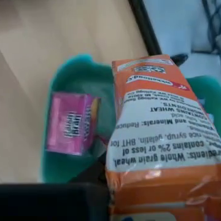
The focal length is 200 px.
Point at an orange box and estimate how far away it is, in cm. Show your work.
Pixel: (169, 144)
Opposite edges: (110, 137), (220, 137)
Span in the image = 220 - 110 = 110 px
True span ~ 3.9 cm
Distance from the camera = focal length * true span / span in the image = 200 * 3.9 / 110 = 7.1 cm
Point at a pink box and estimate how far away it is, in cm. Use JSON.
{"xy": [72, 123], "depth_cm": 22.6}
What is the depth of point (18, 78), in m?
0.301
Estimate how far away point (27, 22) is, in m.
0.302
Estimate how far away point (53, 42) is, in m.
0.321
